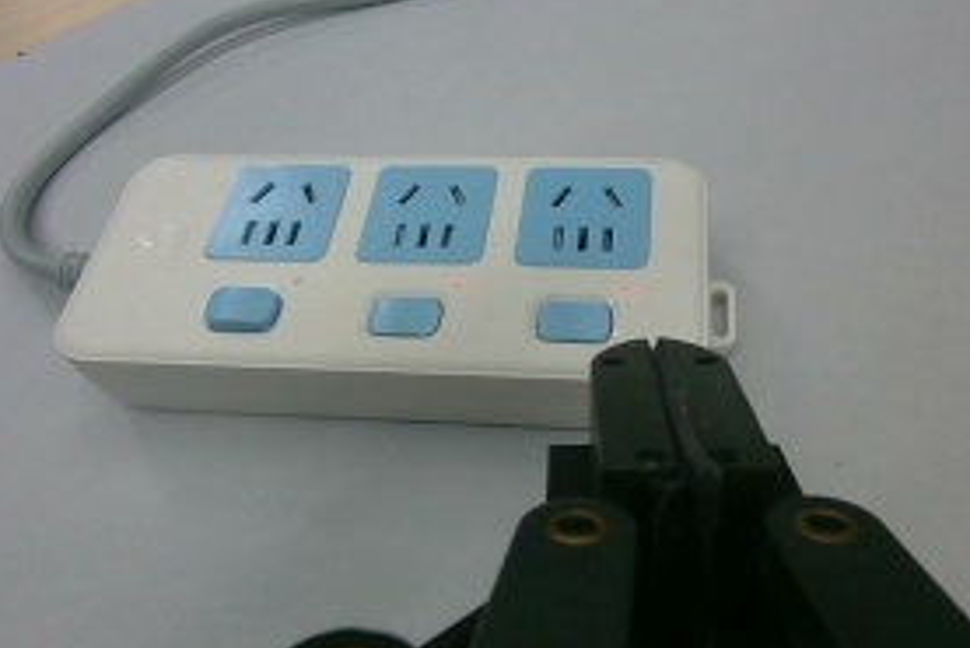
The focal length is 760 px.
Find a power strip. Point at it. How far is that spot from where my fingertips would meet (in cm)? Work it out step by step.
Where the fingertips would meet: pixel (660, 394), depth ~ 11.2 cm
Power strip: pixel (341, 288), depth ~ 19.3 cm
Ahead = object depth - fingertip depth = 19.3 - 11.2 = 8.1 cm
Right of the fingertips ~ -7.4 cm
Down from the fingertips ~ -2.2 cm
Straight-line distance = sqrt(ahead**2 + right**2 + down**2) = sqrt(8.1**2 + (-7.4)**2 + (-2.2)**2) = 11.2 cm
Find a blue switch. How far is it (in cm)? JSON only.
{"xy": [572, 324], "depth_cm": 18.4}
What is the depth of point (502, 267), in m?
0.193
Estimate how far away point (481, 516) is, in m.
0.190
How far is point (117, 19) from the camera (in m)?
0.310
